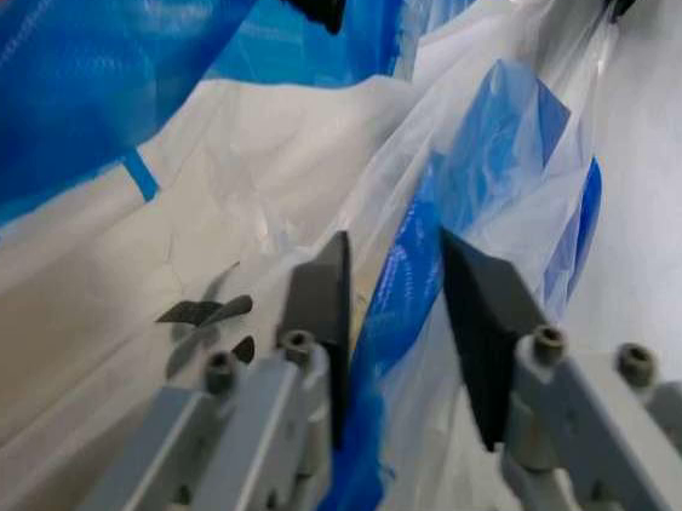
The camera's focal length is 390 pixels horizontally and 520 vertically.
From where the picture was taken, the surface at <613, 308> is about 0.265 metres away.
By my estimate, the surface at <651, 245> is 0.251 metres from the camera.
By my estimate, the surface at <630, 160> is 0.254 metres from the camera.
